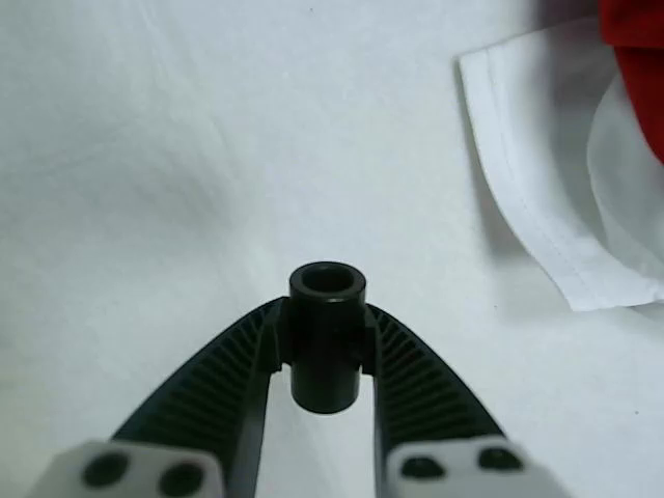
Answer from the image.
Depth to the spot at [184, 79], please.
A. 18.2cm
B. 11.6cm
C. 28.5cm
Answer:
A
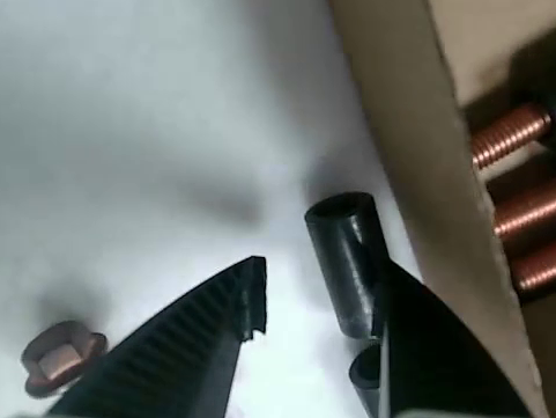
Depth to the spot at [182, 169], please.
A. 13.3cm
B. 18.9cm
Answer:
A
